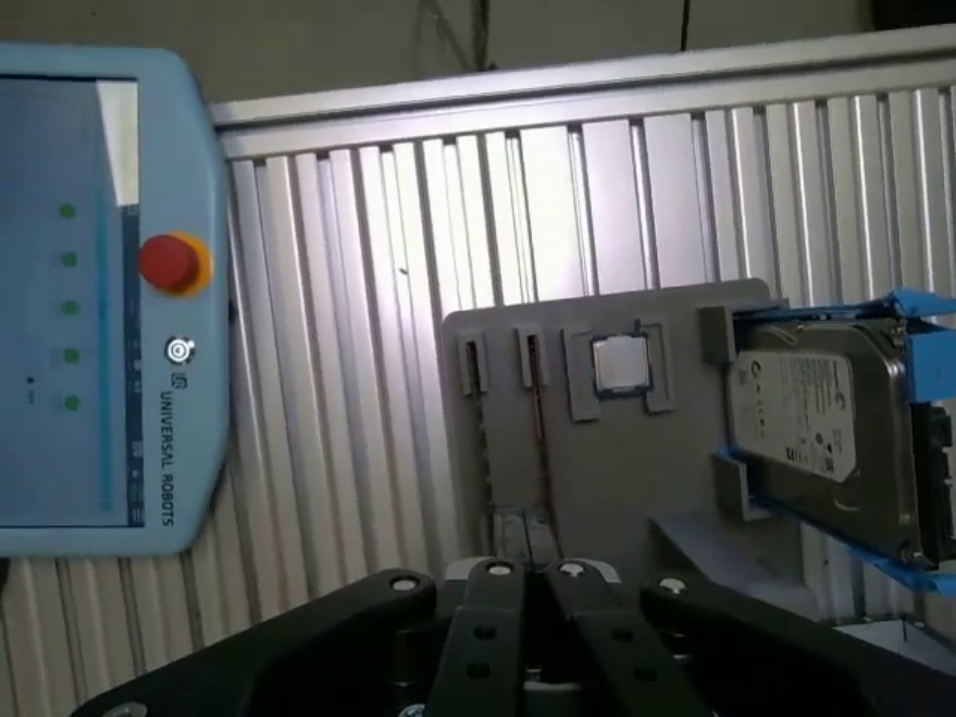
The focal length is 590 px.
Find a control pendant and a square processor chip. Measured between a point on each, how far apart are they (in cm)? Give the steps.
Control pendant: at (90, 299), depth ~ 33.9 cm
Square processor chip: at (623, 363), depth ~ 35.9 cm
Offset in the image plane ~ 31.6 cm
Depth offset = 35.9 - 33.9 = 2.0 cm
Distance = sqrt(offset in the image plane**2 + depth offset**2) = sqrt(31.6**2 + 2.0**2) = 31.7 cm
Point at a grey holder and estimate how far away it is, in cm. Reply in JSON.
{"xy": [643, 465], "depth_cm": 37.3}
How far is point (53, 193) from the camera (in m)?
0.34
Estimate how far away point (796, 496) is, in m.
0.30
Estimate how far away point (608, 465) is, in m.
0.37
